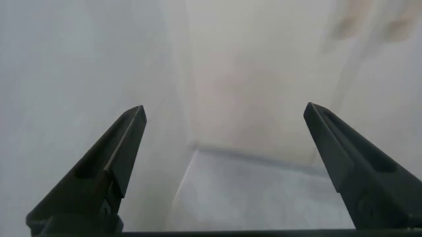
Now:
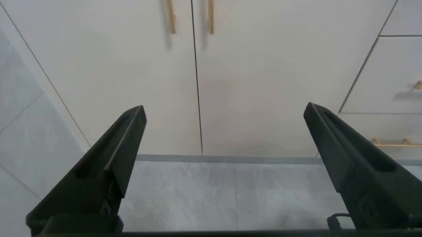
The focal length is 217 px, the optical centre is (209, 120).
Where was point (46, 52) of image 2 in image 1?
[207, 47]
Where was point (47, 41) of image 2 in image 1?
[214, 37]
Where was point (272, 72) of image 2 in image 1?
out of view
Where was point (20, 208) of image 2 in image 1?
[156, 184]
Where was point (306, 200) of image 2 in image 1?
out of view
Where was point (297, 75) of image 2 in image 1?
out of view
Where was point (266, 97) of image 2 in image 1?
out of view
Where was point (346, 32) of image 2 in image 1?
out of view
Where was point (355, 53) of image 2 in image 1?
out of view
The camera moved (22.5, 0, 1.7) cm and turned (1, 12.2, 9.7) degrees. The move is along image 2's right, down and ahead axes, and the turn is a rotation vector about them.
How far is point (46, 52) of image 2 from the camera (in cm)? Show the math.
Match in image 1: (207, 47)
Lens distortion: small
With the camera's turn undone = (207, 47) rotated by (-1, -12.2, -9.7) degrees = (148, 54)
Parallax in x = 148 - 46 = 102 px
Pixels from centre = 148 - 209 = -61 px
Depth = (focal length * move right - pixels from centre * move ahead) / parallax = (217 * 22.5 - (-61) * 1.7) / 102 = (4882.5 - (-103.7)) / 102 = 4986.2 / 102 = 48.9 cm
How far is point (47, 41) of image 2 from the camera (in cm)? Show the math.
Match in image 1: (214, 37)
Lens distortion: small
With the camera's turn undone = (214, 37) rotated by (-1, -12.2, -9.7) degrees = (153, 44)
Parallax in x = 153 - 47 = 106 px
Pixels from centre = 153 - 209 = -56 px
Depth = (focal length * move right - pixels from centre * move ahead) / parallax = (217 * 22.5 - (-56) * 1.7) / 106 = (4882.5 - (-95.2)) / 106 = 4977.7 / 106 = 47.0 cm
